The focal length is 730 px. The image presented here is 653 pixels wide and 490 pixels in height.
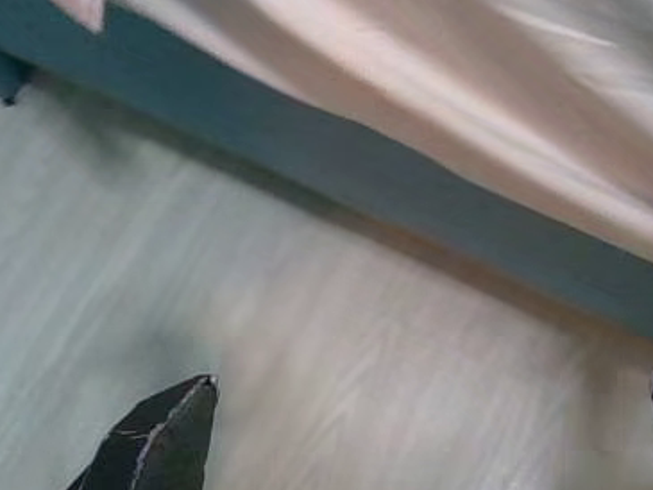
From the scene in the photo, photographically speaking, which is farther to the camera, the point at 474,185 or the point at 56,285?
the point at 56,285

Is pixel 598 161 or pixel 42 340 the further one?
pixel 42 340

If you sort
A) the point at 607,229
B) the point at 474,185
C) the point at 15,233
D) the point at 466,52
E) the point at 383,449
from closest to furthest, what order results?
the point at 466,52, the point at 607,229, the point at 474,185, the point at 383,449, the point at 15,233

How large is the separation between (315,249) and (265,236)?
53mm

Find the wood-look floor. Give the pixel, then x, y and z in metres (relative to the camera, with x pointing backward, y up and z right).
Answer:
(303, 469), at (-0.660, -0.211, -0.021)

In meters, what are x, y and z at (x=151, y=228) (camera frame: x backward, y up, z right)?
(-0.754, 0.017, -0.180)

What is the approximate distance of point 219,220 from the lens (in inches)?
29.45

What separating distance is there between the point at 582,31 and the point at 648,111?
0.05 metres

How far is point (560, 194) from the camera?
0.38 meters

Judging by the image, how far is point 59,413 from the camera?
0.70m

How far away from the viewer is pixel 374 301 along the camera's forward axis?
27.77 inches

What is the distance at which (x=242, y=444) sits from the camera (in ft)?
2.21

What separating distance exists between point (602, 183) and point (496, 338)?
343 millimetres

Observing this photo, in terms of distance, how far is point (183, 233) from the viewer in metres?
0.75

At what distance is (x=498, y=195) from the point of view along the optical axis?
0.45 meters

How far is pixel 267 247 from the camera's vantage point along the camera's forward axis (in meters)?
0.73

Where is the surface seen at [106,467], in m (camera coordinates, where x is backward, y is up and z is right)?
(-0.081, -0.026, -0.025)
